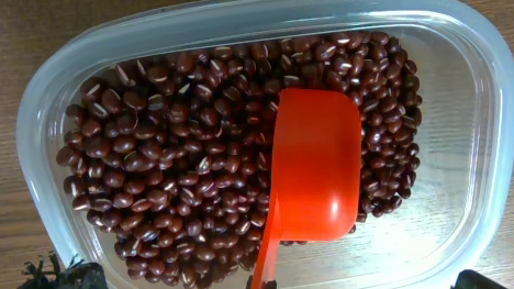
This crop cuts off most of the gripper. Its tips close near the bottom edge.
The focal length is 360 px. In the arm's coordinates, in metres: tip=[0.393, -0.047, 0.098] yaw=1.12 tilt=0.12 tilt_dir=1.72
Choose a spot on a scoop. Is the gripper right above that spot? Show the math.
Scoop: pixel (314, 192)
Spot straight below the gripper: (274, 222)
Error right in the image ≈ 0.014 m
Error up in the image ≈ 0.011 m
Image right, in the arm's axes = (cos(yaw), sin(yaw)) = (cos(1.12), sin(1.12)) = (0.436, 0.900)
Image up, in the arm's axes = (-sin(yaw), cos(yaw)) = (-0.900, 0.436)
Move = error right * image right + error up * image up = 0.014 * (0.436, 0.900) + 0.011 * (-0.900, 0.436) = (-0.004, 0.017) m
Goal = tip + move = (0.393, -0.047) + (-0.004, 0.017) = (0.389, -0.030) m
Length of the move = sqrt((-0.004)^2 + 0.017^2) = 0.017 m
Lined up (within 0.02 m)? 0.017 < 0.02, so yes
